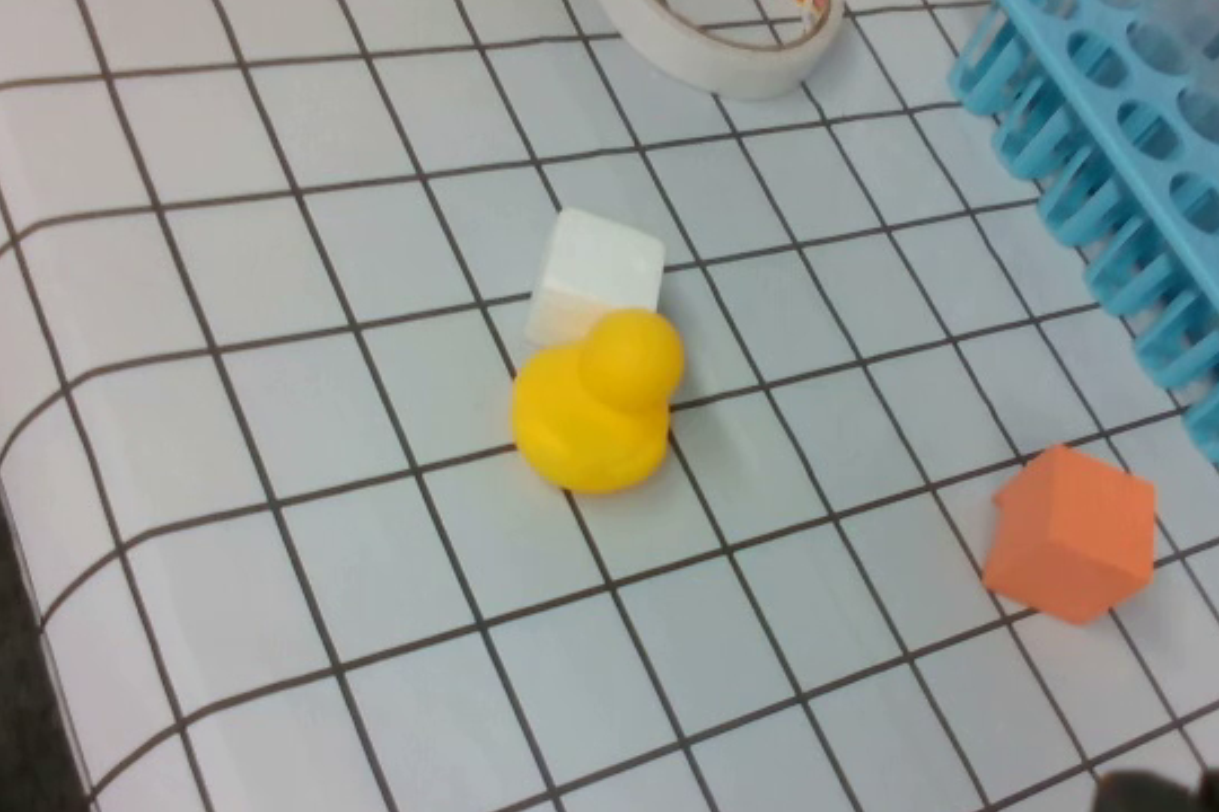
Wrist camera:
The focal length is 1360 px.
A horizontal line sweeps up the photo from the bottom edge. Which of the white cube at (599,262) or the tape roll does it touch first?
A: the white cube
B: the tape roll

A

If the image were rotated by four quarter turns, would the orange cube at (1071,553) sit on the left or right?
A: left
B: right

B

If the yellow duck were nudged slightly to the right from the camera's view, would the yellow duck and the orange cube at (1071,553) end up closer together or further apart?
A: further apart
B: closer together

B

